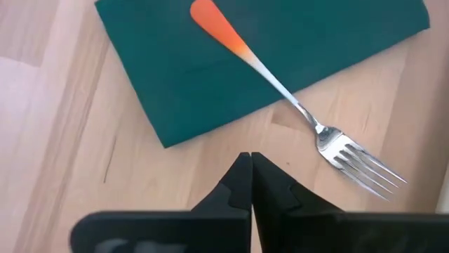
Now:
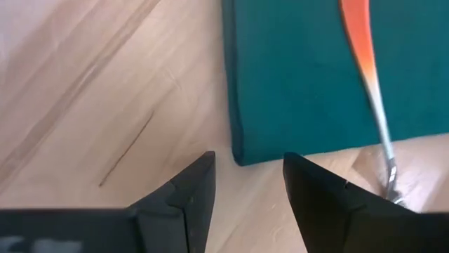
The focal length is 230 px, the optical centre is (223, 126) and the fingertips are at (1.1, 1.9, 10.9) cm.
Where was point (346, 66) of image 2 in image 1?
[223, 57]
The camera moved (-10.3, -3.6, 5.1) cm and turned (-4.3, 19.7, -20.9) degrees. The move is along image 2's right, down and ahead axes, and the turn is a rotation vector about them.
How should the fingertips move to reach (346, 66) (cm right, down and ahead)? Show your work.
In image 1: (223, 57)
Lens distortion: small
Without the rotation = (223, 57) rotated by (4.3, -19.7, 20.9) degrees = (172, 25)
Disparity in x = 172 − 346 = -174 px
Pixels from centre = 172 − 223 = -51 px
Depth = (focal length × move right − pixels from centre × move ahead) / disparity = (230 × (-10.3) − (-51) × 5.1) / (-174) = (-2369 − (-260.1)) / (-174) = -2108.9 / (-174) = 12.1 cm
Right of the camera = (x − centre x) × depth / focal length = (346 − 223) × 12.1 / 230 = 6.5 cm
Down from the camera = (y − centre y) × depth / focal length = (66 − 126) × 12.1 / 230 = -3.2 cm
Offset = (right, down, depth) − fingertips = (6.5, -3.2, 12.1) − (1.1, 1.9, 10.9) = (5.4, -5.1, 1.2) cm
Between the fingers? no
